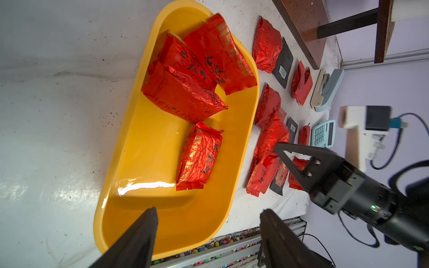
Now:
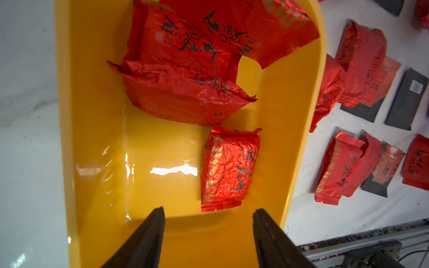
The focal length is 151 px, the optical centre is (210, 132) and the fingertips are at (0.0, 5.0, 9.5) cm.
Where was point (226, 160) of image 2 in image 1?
[202, 147]
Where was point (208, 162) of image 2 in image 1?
[190, 146]
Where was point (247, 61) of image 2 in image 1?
[219, 87]
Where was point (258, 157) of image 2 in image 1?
[220, 150]
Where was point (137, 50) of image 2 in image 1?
[162, 60]
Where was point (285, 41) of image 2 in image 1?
[241, 83]
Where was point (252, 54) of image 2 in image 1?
[223, 84]
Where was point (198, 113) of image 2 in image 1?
[196, 109]
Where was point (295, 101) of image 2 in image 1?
[244, 116]
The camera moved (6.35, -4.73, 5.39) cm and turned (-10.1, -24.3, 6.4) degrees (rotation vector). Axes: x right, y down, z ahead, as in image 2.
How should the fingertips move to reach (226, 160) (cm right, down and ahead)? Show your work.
Match in image 1: (202, 147)
Lens distortion: small
Corrected for the turn = (202, 147) rotated by (10.1, 24.3, -6.4) degrees = (269, 117)
Shift in x = 269 - 226 = 43 px
Pixels from centre = 269 - 210 = 59 px
Depth = (focal length * move right - pixels from centre * move ahead) / shift = (151 * 6.35 - 59 * 5.39) / 43 = (958.85 - 318.01) / 43 = 640.84 / 43 = 14.9 cm
Right of the camera ≈ 1.5 cm
Down from the camera ≈ 2.6 cm
Offset = (right, down, depth) - fingertips = (1.5, 2.6, 14.9) - (0.0, 5.0, 9.5) = (1.5, -2.4, 5.4) cm
If I closed now, would that point be between the fingertips? no
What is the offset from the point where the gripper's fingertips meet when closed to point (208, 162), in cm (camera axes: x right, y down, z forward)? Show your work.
Match in image 1: (190, 146)
Lens distortion: small
Corrected for the turn = (190, 146) rotated by (10.1, 24.3, -6.4) degrees = (256, 117)
Shift in x = 256 - 208 = 48 px
Pixels from centre = 256 - 210 = 46 px
Depth = (focal length * move right - pixels from centre * move ahead) / shift = (151 * 6.35 - 46 * 5.39) / 48 = (958.85 - 247.94) / 48 = 710.91 / 48 = 14.8 cm
Right of the camera ≈ -0.3 cm
Down from the camera ≈ 2.7 cm
Offset = (right, down, depth) - fingertips = (-0.3, 2.7, 14.8) - (0.0, 5.0, 9.5) = (-0.3, -2.3, 5.3) cm
If I closed now, would that point be between the fingertips? no
